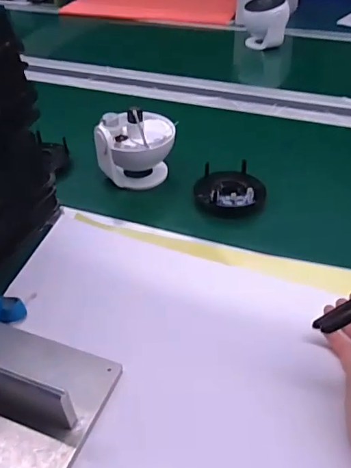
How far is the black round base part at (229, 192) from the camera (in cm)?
67.0
